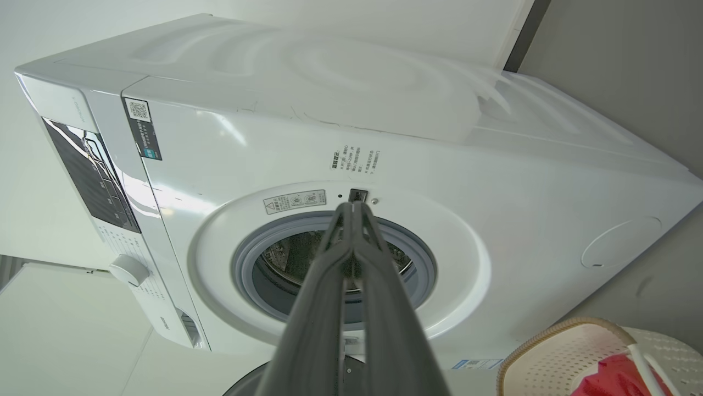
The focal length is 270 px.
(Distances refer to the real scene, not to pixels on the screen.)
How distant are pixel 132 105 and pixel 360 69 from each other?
0.329 m

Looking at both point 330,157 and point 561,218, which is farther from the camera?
point 561,218

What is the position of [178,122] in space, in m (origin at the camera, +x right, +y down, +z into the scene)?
(-0.170, -0.071, 0.266)

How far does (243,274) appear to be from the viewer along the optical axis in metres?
0.449

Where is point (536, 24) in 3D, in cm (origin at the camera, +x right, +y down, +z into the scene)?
(51.5, -47.0, 72.8)

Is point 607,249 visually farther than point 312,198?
Yes

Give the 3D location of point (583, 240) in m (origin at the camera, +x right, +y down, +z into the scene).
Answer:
(0.336, 0.066, 0.381)

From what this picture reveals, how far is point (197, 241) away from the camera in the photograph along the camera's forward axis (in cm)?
39.0

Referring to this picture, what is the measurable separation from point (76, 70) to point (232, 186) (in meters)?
0.191

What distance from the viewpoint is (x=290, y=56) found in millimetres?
441

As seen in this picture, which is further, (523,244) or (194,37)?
(194,37)

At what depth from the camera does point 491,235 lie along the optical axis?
0.367 metres

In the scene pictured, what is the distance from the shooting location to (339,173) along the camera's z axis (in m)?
0.303

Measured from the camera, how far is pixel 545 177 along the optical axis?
12.18 inches

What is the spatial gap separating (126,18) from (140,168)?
2.192ft

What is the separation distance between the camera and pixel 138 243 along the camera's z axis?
15.38 inches

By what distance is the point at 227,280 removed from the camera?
467 mm

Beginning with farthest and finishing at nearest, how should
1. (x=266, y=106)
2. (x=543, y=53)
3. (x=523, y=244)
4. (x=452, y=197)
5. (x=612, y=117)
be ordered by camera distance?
(x=543, y=53) → (x=612, y=117) → (x=523, y=244) → (x=452, y=197) → (x=266, y=106)

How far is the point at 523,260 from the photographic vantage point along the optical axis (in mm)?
406

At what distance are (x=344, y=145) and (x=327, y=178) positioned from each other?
4.5 cm

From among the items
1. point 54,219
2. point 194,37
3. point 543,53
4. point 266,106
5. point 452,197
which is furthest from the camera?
point 54,219

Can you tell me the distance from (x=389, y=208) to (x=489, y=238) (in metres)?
0.144

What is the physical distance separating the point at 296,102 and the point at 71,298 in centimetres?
148.5
